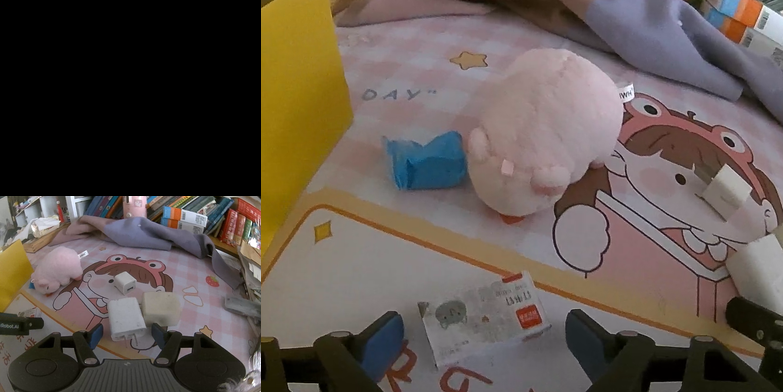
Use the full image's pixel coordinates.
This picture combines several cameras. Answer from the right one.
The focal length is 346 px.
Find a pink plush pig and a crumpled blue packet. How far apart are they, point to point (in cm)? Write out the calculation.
Pink plush pig: at (545, 136), depth: about 15.3 cm
Crumpled blue packet: at (428, 162), depth: about 19.0 cm
Offset in the image plane: about 6.0 cm
Depth offset = 19.0 - 15.3 = 3.7 cm
Total distance = sqrt(offset in the image plane^2 + depth offset^2) = sqrt(6.0^2 + 3.7^2) = 7.0 cm
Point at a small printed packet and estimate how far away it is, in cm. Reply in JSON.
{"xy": [485, 320], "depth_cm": 14.9}
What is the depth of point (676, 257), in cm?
18.9
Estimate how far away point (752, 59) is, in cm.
26.8
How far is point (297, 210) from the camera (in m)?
0.19
